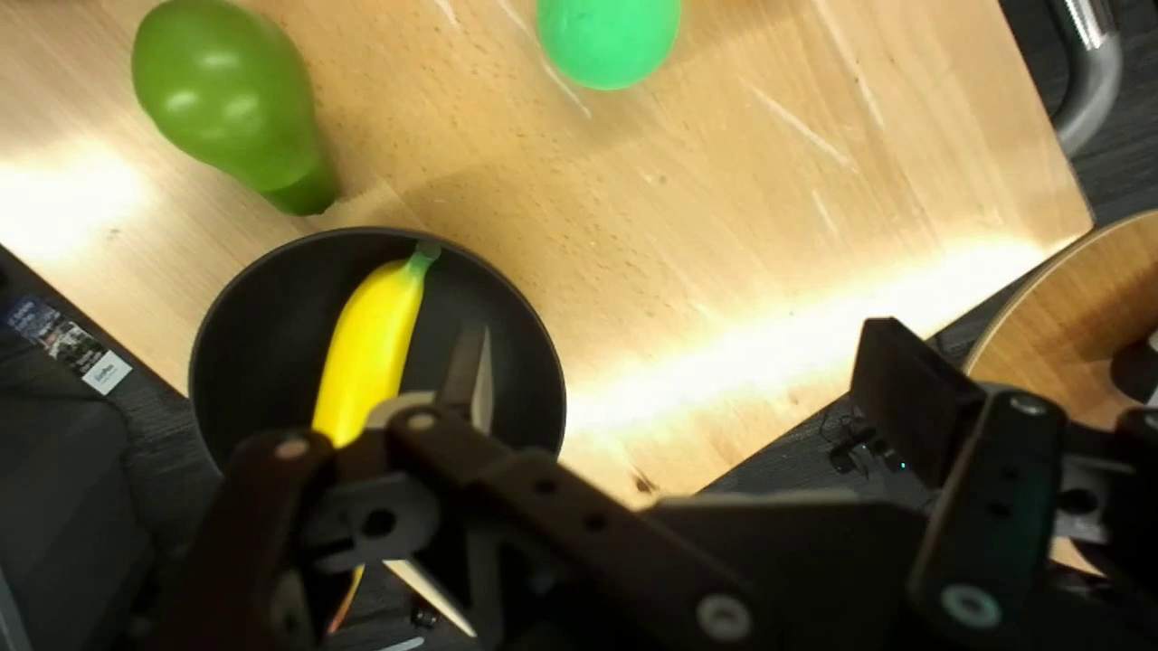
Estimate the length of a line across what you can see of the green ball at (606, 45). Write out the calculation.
Real size: about 5.6 cm
Edge pixels: (543, 45), (672, 45)
Size in pixels = 672 - 543 = 129 px
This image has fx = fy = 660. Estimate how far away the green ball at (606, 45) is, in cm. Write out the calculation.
Depth = focal length * real size / size in pixels = 660 * 5.6 / 129 = 28.7 cm
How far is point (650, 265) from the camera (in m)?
0.357
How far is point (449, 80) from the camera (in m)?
0.324
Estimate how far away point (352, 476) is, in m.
0.102
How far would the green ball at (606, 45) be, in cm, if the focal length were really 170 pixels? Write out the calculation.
Depth = focal length * real size / size in pixels = 170 * 5.6 / 129 = 7.4 cm
